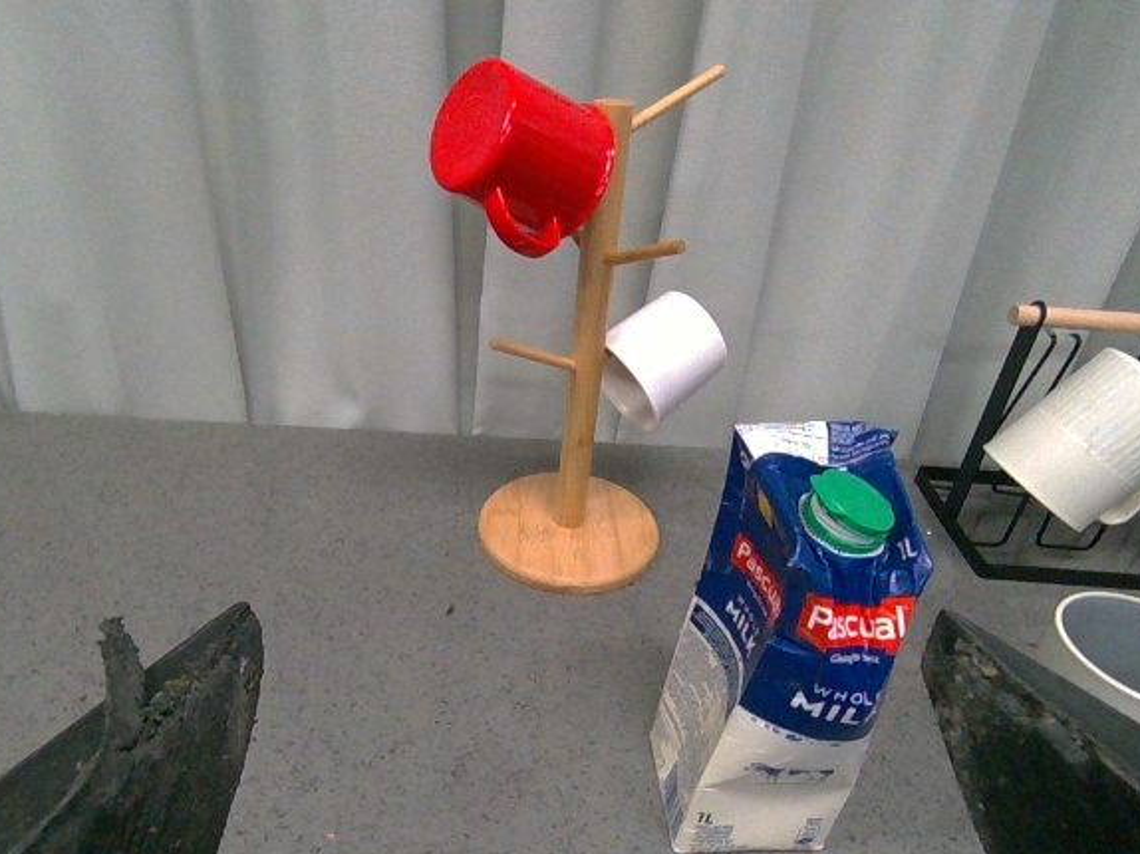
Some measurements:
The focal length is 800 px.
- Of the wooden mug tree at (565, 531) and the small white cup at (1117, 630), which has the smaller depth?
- The small white cup.
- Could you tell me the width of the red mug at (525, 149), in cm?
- 9.3cm.
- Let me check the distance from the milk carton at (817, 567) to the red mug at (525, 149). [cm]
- 23.6cm.
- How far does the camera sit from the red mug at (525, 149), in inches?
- 14.8in.
